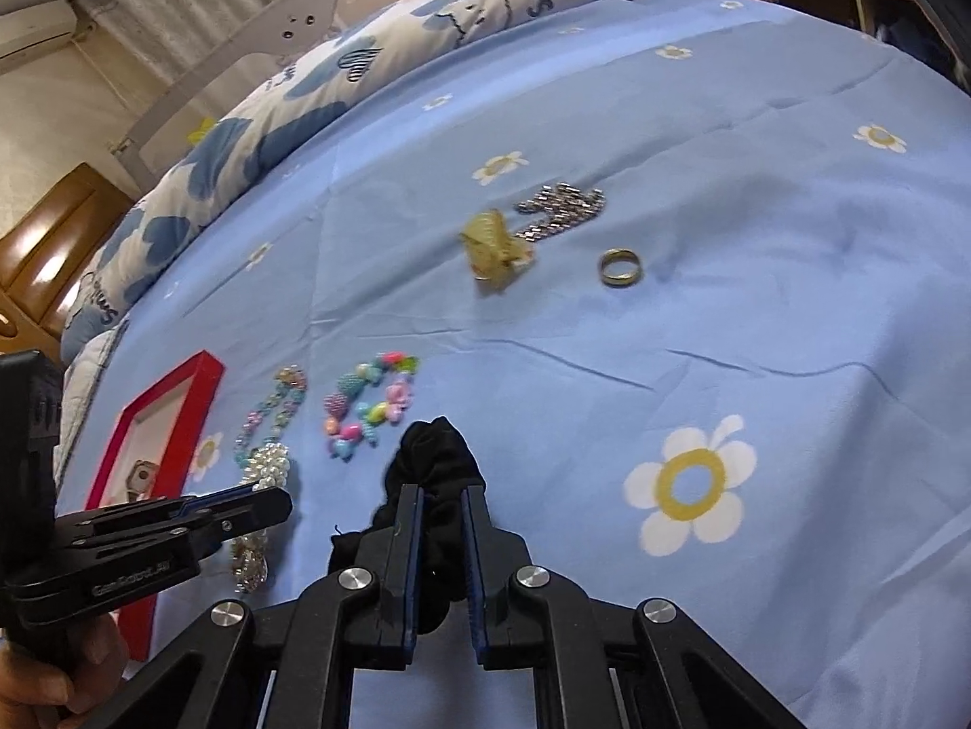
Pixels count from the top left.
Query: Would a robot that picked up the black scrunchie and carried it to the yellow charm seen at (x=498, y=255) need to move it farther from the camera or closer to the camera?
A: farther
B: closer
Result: A
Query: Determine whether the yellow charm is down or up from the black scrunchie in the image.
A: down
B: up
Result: B
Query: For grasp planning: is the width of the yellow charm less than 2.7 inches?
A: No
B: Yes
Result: B
